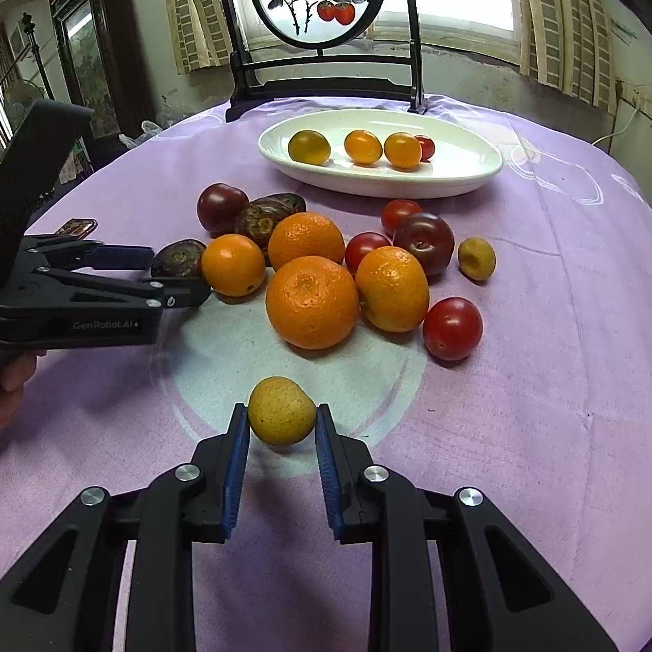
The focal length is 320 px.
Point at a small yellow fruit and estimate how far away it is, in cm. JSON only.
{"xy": [281, 413], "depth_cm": 11.0}
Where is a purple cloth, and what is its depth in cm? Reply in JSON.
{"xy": [502, 423], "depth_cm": 11.7}
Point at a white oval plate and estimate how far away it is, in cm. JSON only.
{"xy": [465, 160], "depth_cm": 26.5}
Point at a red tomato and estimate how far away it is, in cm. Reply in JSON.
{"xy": [453, 327], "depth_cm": 12.9}
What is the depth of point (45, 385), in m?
0.176
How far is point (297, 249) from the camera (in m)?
0.167
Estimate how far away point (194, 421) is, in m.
0.146
